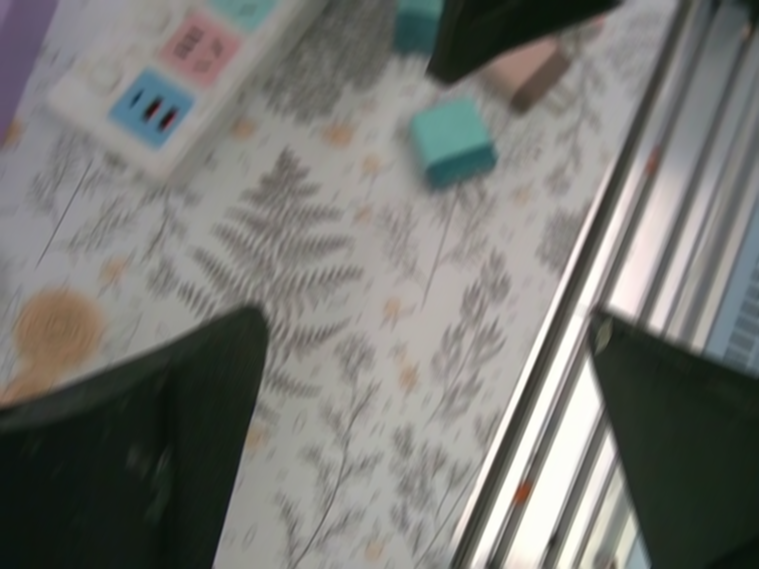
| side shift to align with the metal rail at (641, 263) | 13.9 cm to the right |
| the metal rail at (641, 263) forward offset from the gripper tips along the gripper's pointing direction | 12.9 cm |
